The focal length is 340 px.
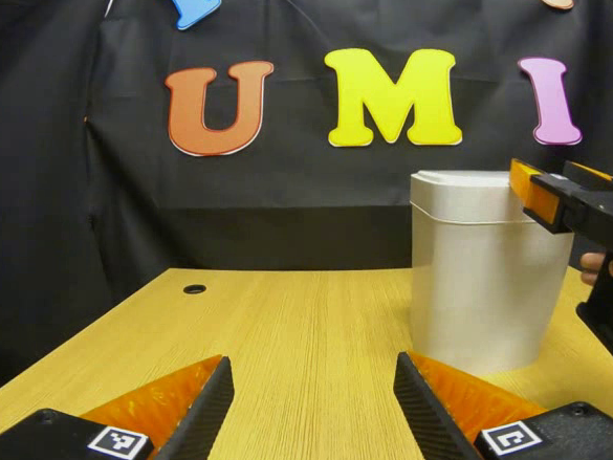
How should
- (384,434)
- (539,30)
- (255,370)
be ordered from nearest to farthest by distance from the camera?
1. (384,434)
2. (255,370)
3. (539,30)

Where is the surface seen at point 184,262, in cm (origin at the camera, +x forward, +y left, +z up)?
(87.4, 33.4, -10.2)

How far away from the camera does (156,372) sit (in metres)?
0.373

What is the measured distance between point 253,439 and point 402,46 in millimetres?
965

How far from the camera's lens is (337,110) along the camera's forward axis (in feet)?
2.565

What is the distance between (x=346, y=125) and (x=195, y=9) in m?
0.609

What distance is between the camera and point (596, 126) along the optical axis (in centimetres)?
66.5

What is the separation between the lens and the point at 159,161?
831 mm

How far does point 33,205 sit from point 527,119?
1.361 meters

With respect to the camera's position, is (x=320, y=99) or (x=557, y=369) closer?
(x=557, y=369)

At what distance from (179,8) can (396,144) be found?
0.781 meters

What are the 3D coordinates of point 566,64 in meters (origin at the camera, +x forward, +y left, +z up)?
(0.667, -0.784, 0.572)

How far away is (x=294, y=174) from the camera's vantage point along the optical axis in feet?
2.646

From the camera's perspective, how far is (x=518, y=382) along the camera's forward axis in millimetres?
307

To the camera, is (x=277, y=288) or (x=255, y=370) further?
(x=277, y=288)

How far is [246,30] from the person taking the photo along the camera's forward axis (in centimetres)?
76.5

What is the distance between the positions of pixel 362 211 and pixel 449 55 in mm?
552

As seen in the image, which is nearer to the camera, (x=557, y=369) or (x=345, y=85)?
(x=557, y=369)

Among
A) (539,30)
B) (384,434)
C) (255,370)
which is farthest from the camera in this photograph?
(539,30)

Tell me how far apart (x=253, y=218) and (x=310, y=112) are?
33.3 centimetres

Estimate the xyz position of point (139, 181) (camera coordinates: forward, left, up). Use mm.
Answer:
(837, 461, 149)

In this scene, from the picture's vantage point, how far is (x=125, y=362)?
1.274 ft

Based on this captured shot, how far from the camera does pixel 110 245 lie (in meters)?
0.886
